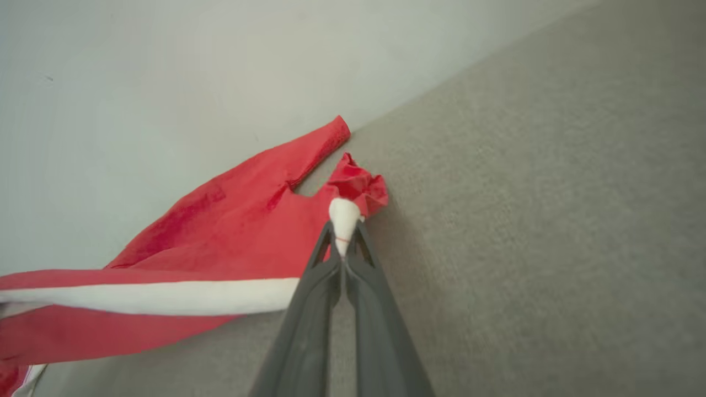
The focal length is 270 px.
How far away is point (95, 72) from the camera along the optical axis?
374 mm

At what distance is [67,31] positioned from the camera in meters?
0.336

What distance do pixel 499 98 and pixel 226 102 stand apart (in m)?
0.383

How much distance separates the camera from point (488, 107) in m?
0.222

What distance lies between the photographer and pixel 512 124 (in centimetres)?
19.6

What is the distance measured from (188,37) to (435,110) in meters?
0.345

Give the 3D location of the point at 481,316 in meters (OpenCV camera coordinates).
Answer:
(0.062, 0.047, 0.129)

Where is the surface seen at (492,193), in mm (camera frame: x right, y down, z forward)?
(87, -16, 167)

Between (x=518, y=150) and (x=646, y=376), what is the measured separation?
136 millimetres

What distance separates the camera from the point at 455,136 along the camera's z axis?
218mm

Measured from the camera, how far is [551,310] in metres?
0.116

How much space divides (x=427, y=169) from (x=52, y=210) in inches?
31.16

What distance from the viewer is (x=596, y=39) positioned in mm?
211

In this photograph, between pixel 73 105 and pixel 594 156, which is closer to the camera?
pixel 594 156

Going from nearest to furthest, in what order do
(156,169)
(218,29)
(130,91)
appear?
(218,29) < (130,91) < (156,169)

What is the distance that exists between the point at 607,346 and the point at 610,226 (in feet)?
0.187

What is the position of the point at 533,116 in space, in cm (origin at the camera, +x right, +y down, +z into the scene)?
(13.0, -7.5, 19.1)

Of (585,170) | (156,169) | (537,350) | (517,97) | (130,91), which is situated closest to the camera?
(537,350)

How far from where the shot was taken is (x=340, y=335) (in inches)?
5.76

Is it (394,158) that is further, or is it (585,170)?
(394,158)

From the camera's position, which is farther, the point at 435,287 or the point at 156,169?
the point at 156,169

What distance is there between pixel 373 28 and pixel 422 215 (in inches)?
12.02

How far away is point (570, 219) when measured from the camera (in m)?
0.135
